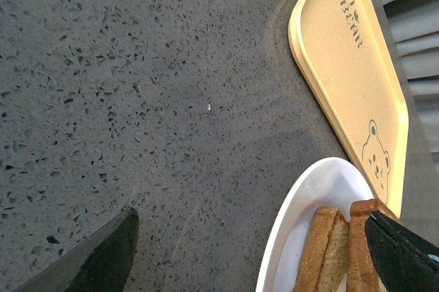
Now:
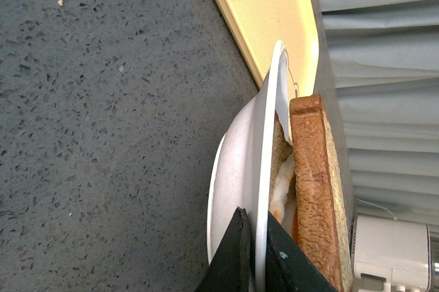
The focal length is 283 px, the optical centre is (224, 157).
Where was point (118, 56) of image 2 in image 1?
[239, 141]
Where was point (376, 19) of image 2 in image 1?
out of view
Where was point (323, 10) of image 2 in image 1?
[409, 78]
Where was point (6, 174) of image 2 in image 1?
[166, 234]
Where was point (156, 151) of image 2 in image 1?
[263, 219]
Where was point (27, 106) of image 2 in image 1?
[183, 183]
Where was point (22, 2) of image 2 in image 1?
[186, 112]
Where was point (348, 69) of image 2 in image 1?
out of view
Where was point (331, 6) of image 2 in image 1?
[417, 74]
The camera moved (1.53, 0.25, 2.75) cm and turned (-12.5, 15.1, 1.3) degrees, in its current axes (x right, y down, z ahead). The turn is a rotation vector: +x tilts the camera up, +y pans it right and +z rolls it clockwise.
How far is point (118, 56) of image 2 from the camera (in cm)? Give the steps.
Match in image 1: (239, 141)
Lens distortion: small
Without the rotation = (239, 141) rotated by (12.5, -15.1, -1.3) degrees = (161, 76)
Parallax in x = 161 - 118 = 43 px
Pixels from centre = 161 - 224 = -63 px
Depth = (focal length * move right - pixels from centre * move ahead) / parallax = (283 * 1.53 - (-63) * 2.75) / 43 = (432.99 - (-173.25)) / 43 = 606.24 / 43 = 14.1 cm
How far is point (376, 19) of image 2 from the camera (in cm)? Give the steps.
Match in image 1: out of view, so can't triangulate
Estimated depth ~ 53.0 cm
